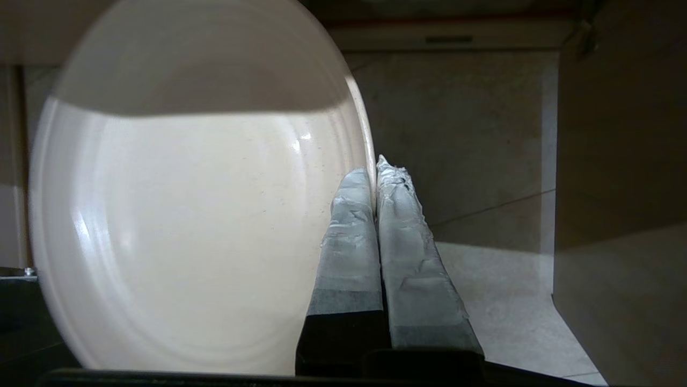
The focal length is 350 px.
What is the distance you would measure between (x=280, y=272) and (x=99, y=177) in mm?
116

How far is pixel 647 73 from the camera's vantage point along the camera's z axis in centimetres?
29.7

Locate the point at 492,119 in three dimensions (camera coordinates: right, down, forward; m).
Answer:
(0.265, -0.136, 0.616)

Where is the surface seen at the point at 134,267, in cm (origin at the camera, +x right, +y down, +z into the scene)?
(-11.3, 3.9, 18.6)

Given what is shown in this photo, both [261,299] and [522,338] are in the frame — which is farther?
[522,338]

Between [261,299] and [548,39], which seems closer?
[261,299]

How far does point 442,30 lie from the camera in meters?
0.521

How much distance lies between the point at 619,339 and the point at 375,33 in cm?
51.5

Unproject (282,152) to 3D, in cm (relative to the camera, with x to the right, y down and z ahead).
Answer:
(-3.0, -2.1, 17.0)

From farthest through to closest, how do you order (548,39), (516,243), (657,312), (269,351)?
(516,243) → (548,39) → (657,312) → (269,351)

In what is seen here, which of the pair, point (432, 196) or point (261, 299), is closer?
point (261, 299)

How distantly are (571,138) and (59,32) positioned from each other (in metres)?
0.765

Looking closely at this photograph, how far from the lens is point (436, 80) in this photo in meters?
0.636

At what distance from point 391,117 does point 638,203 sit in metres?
0.427

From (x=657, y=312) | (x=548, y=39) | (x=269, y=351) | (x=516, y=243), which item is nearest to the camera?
(x=269, y=351)

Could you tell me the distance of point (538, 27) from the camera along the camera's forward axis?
48.5cm

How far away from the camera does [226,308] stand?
17.7 centimetres

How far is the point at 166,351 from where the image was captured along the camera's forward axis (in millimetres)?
171

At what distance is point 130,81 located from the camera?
183 millimetres

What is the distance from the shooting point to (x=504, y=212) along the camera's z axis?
0.624 metres

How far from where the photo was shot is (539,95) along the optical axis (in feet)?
1.937

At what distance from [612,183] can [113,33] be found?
0.445 m

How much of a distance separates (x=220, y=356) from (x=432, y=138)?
0.563 m
